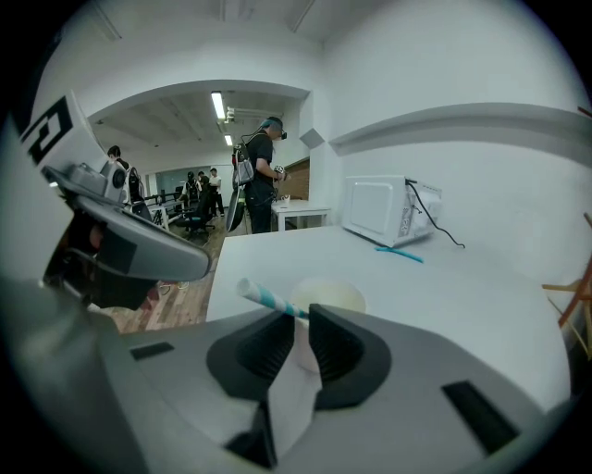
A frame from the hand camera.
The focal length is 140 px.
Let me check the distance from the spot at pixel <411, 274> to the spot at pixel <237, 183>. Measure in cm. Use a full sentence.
As the crow flies, the spot at pixel <411, 274> to the spot at pixel <237, 183> is 136.1 cm.
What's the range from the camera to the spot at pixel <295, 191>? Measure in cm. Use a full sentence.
The depth at the spot at pixel <295, 191> is 275.0 cm.
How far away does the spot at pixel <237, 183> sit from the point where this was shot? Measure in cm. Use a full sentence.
From the lens, the spot at pixel <237, 183> is about 118.2 cm away.
